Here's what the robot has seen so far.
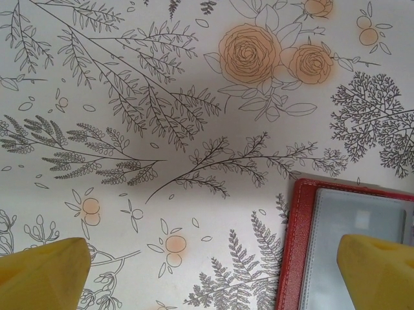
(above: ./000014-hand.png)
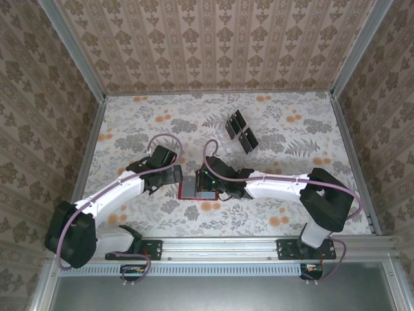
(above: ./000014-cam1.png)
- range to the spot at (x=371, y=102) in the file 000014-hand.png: 0.163 meters
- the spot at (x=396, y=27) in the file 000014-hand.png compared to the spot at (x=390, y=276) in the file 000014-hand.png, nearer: The spot at (x=390, y=276) in the file 000014-hand.png
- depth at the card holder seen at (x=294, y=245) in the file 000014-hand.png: 0.155 meters
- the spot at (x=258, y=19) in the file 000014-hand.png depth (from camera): 0.162 meters
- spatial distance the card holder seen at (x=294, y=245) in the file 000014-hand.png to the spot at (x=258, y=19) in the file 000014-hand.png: 0.146 meters
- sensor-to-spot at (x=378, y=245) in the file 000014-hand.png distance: 0.080 meters
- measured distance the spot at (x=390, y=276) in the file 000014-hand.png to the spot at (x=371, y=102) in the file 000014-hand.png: 0.130 meters
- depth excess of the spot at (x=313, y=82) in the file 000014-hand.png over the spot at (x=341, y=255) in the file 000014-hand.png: 0.070 meters
